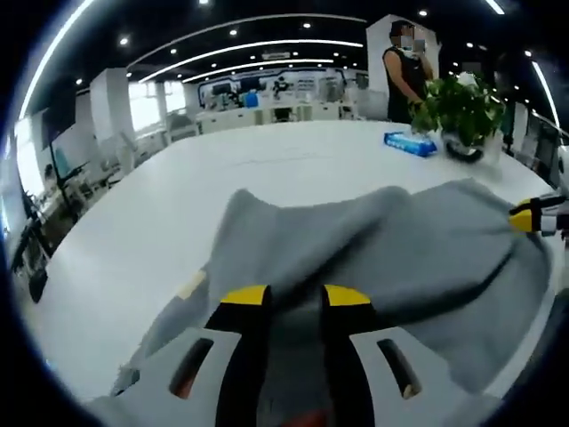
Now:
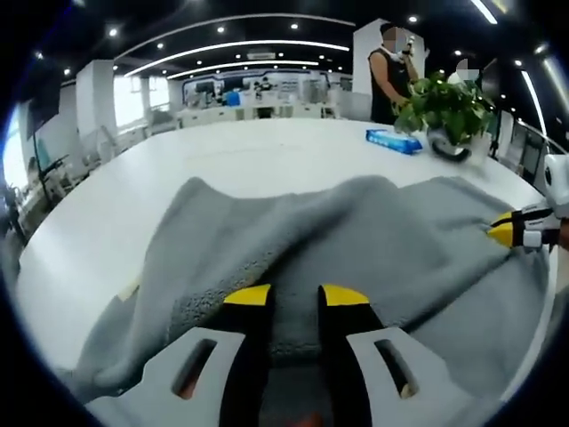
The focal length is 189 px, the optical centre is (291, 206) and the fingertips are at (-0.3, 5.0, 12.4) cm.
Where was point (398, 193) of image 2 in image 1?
[414, 199]
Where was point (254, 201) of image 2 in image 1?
[296, 210]
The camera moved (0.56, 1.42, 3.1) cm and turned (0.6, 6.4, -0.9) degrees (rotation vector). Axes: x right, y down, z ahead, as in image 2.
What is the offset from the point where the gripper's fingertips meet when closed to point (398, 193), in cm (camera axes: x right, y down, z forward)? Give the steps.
In image 1: (414, 199)
Lens distortion: too large to triangulate
Depth ≈ 18.9 cm
Right of the camera ≈ 12.1 cm
Down from the camera ≈ -1.4 cm
From the fingertips = (right, down, depth) - fingertips = (12.1, -1.4, 18.9) - (-0.3, 5.0, 12.4) = (12.4, -6.4, 6.5) cm
Between the fingers? no
